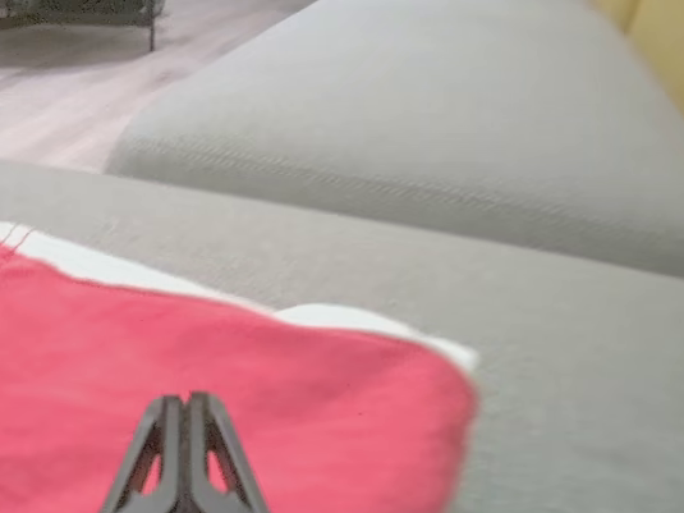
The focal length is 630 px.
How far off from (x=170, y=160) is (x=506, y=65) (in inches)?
16.14

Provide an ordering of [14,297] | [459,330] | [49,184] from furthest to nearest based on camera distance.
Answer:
[49,184], [459,330], [14,297]

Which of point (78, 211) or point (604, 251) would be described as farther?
point (604, 251)

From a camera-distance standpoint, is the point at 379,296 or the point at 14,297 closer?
the point at 14,297

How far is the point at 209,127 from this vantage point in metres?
0.558

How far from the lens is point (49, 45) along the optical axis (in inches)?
79.46

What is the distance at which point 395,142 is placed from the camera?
1.787 ft

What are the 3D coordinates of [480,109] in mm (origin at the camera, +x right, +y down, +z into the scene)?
(117, -128, 622)

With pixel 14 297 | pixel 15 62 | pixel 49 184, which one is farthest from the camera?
pixel 15 62

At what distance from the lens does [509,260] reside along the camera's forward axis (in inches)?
13.43

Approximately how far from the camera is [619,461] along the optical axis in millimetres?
219

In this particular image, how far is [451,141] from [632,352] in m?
0.302

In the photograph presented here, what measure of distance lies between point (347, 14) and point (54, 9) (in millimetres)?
1832

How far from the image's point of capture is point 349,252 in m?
0.321

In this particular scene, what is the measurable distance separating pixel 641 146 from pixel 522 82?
0.500 feet

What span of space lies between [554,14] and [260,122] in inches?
28.13

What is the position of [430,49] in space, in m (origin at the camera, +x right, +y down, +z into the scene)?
(0.097, -0.239, 0.806)

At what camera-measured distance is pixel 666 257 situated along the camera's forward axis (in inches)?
20.17

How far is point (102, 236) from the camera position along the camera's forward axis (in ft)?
0.973

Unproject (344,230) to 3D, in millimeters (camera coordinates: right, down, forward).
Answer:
(1, -13, 343)

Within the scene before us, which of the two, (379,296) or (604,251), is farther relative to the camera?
(604,251)

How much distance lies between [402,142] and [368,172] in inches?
1.70

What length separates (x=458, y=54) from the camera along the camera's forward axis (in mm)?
794
